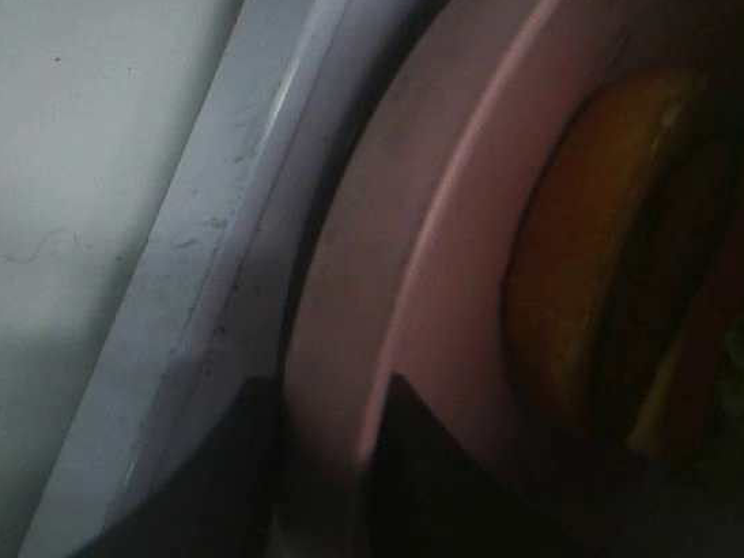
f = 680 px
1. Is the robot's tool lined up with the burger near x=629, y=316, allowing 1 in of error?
No
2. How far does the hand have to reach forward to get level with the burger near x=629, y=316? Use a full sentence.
Looking down the gripper's axis, the fingertips are behind the burger near x=629, y=316 by 31 mm.
